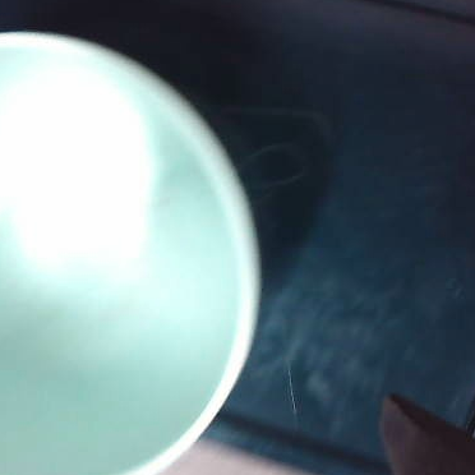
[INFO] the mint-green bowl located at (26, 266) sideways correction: 5.2 centimetres left
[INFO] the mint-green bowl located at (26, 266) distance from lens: 20.7 centimetres
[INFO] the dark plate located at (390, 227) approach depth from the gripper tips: 7.3 centimetres
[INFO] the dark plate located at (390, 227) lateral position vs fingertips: 6.9 centimetres right
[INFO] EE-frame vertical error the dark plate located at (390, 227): 2.0 centimetres up
